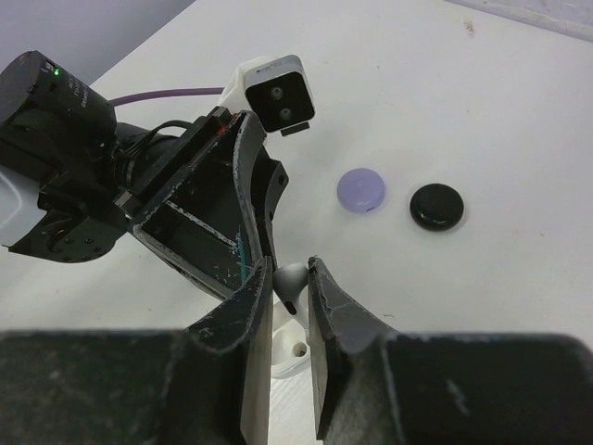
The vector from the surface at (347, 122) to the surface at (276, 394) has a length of 307mm.
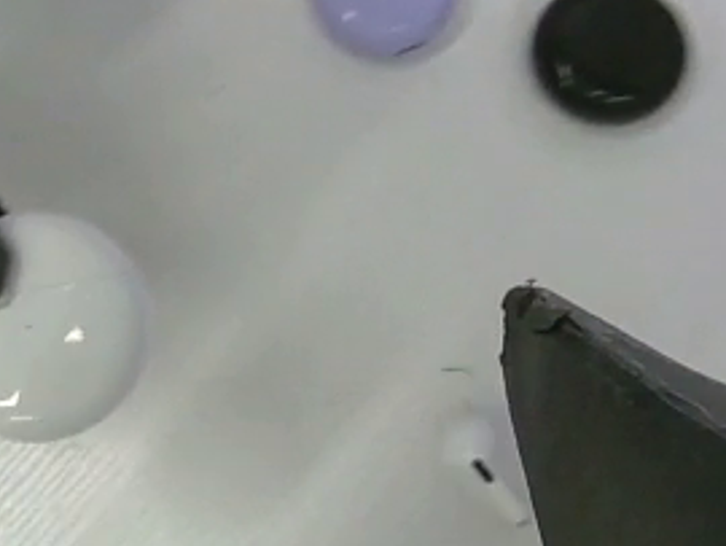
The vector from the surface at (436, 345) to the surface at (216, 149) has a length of 96mm.
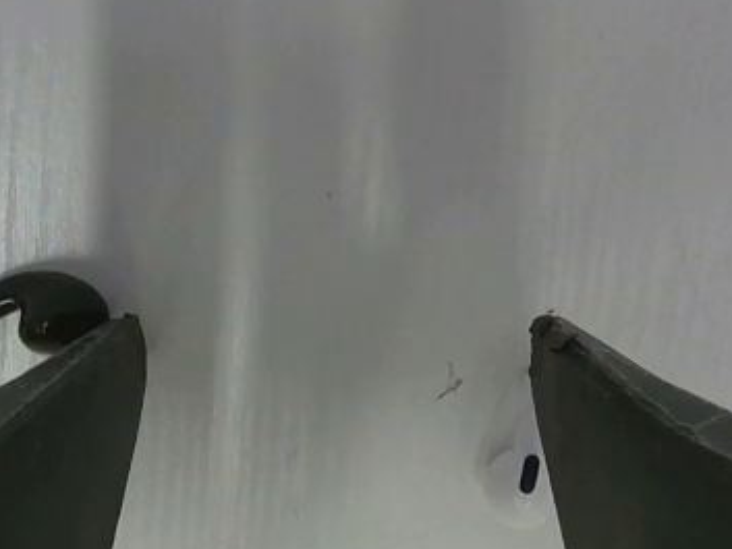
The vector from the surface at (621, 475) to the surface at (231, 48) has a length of 93mm.
